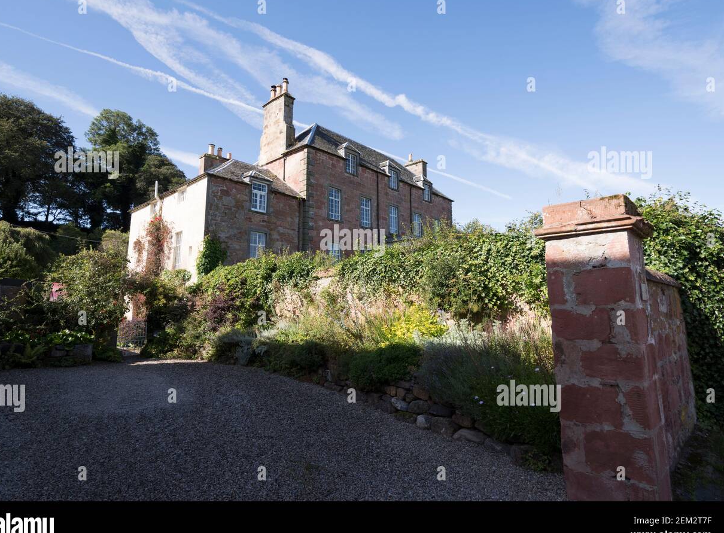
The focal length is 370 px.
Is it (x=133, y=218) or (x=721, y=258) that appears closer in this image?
(x=721, y=258)

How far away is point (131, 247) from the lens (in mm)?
19524

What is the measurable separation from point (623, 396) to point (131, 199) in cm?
3563

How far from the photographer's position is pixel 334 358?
21.8ft

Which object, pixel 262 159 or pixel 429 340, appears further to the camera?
pixel 262 159

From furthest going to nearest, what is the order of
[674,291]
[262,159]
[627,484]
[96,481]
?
[262,159], [674,291], [96,481], [627,484]

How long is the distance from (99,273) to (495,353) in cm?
1023

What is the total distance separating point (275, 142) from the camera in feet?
63.1

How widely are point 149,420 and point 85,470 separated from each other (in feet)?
4.87

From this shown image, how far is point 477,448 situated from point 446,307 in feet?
10.4

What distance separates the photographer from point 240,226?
1573 centimetres

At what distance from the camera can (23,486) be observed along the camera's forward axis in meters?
2.99

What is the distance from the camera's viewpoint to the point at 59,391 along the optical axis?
19.8 ft

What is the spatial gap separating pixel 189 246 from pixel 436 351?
13415 millimetres

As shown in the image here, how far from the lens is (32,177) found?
26.6 metres

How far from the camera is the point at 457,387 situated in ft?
14.5

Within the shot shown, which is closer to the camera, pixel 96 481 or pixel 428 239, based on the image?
pixel 96 481

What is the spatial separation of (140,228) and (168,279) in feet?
17.8

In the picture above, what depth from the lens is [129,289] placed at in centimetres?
1067

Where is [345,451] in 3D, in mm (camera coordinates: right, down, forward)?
(-182, 2009, 3991)

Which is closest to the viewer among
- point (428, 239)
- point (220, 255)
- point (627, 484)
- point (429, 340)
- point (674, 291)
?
point (627, 484)

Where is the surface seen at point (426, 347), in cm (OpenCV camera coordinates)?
(94, 118, 538)

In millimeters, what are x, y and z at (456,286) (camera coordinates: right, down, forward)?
(1747, 370, 6918)
